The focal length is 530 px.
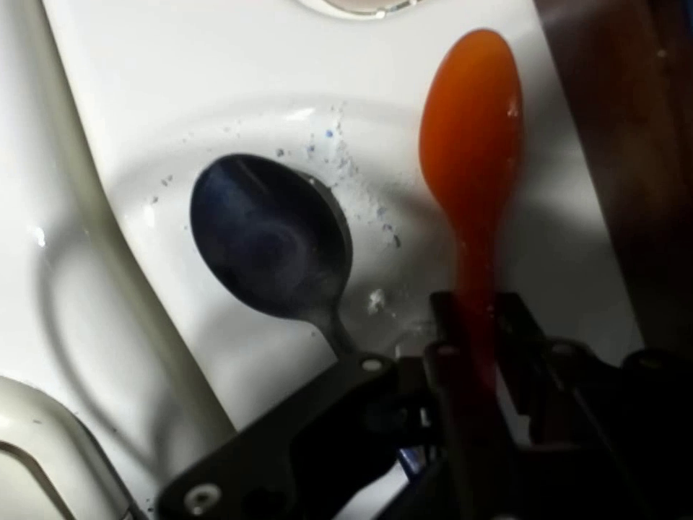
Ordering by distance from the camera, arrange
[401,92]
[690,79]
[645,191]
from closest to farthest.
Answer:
[690,79], [645,191], [401,92]

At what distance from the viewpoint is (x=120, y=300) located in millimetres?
161

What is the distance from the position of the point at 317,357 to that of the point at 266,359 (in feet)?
0.05

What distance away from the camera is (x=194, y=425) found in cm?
16.9

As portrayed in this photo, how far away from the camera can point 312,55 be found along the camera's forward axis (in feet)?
0.52

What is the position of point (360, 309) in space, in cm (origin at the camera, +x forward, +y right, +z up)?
(16.6, 0.5, -1.6)

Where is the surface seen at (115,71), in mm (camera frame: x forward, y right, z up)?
(166, -69, 57)

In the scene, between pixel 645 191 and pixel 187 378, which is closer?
pixel 645 191

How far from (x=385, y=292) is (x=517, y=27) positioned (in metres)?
0.09

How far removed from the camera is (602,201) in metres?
0.16

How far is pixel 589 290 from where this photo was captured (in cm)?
17.1

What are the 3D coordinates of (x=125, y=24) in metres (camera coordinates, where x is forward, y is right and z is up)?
(0.169, -0.068, 0.073)

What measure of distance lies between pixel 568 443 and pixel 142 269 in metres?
0.12

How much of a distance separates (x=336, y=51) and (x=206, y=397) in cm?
11.4

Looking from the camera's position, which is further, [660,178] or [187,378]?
[187,378]

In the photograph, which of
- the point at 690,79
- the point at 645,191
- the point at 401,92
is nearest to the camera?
the point at 690,79

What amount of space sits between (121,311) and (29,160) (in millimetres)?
50

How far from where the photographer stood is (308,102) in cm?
15.7

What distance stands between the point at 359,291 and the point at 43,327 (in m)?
0.09

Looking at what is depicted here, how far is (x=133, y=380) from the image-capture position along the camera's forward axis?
164 millimetres

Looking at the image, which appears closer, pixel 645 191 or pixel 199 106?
pixel 645 191

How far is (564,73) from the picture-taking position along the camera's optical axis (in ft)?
0.50

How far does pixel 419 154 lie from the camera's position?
0.16 metres
